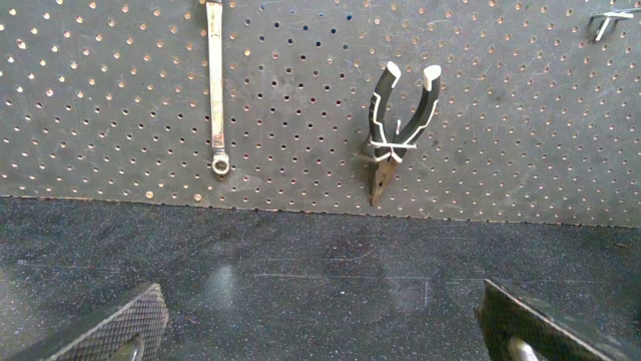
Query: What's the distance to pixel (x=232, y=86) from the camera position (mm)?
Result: 320 millimetres.
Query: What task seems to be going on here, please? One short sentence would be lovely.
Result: The gripper seems to be taking tools from a pegboard or hanging them on it.
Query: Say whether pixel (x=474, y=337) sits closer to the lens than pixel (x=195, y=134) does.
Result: Yes.
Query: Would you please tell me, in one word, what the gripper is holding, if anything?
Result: Nothing
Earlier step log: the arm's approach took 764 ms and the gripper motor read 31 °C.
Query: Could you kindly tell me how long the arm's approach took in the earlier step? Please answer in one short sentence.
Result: The arm's approach took 764 ms.
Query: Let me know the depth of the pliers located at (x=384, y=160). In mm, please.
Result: 335 millimetres.
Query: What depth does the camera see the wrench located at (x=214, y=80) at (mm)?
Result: 314 millimetres.
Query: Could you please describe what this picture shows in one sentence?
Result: A wrench and a pair of black-handled pliers with white markings hang on a dark pegboard above a speckled black surface, with two gripper fingers visible at the bottom corners.
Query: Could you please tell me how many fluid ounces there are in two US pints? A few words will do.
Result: 32 US fluid ounces
